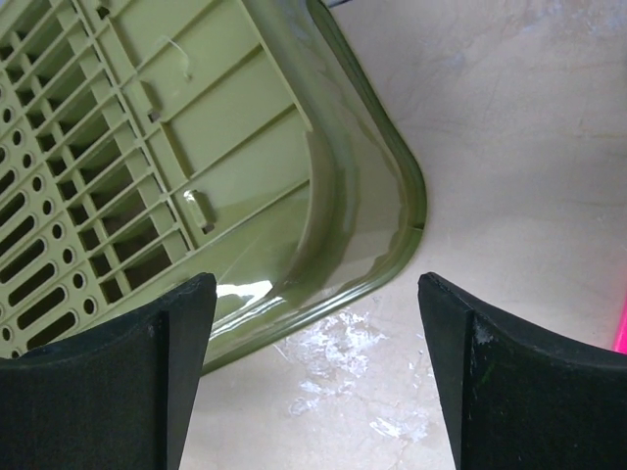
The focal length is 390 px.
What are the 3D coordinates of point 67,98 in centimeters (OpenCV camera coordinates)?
(-14.7, -8.2, 22.0)

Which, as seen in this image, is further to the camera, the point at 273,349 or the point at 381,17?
the point at 273,349

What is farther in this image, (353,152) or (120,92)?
(120,92)

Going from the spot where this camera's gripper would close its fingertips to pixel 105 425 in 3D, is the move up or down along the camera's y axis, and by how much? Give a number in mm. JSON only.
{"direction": "down", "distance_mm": 20}

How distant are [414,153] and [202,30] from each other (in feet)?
0.566

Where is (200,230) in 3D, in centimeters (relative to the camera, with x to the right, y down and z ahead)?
(-5.7, -0.5, 18.4)

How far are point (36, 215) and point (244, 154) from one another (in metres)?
0.146

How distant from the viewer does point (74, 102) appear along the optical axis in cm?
21.1

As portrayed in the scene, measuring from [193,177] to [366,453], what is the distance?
269mm

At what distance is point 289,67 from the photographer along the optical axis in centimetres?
16.4

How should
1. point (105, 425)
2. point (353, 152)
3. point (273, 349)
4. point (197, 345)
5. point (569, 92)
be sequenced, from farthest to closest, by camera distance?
point (273, 349) → point (569, 92) → point (353, 152) → point (197, 345) → point (105, 425)

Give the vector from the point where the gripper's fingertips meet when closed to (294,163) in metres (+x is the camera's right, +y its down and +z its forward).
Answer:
(-0.010, -0.049, 0.016)

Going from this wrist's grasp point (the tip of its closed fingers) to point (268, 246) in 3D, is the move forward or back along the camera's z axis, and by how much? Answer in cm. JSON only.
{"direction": "forward", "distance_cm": 2.2}

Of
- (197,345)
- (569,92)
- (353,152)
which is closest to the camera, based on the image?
(197,345)

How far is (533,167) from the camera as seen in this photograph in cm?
26.3

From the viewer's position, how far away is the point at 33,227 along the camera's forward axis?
8.91 inches

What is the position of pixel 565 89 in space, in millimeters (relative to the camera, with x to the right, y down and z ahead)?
(164, -100, 253)

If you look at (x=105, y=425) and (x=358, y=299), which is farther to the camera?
(x=358, y=299)

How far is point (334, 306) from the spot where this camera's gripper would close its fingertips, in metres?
0.177

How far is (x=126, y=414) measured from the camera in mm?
81

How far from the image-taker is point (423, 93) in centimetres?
28.6

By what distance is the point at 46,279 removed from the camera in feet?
0.755

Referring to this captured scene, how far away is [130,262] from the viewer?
0.200 metres

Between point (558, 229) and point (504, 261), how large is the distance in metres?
0.041

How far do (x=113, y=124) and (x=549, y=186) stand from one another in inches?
10.75

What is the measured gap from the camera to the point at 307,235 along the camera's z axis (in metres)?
0.159

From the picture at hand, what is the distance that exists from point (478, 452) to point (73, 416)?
9.0 cm
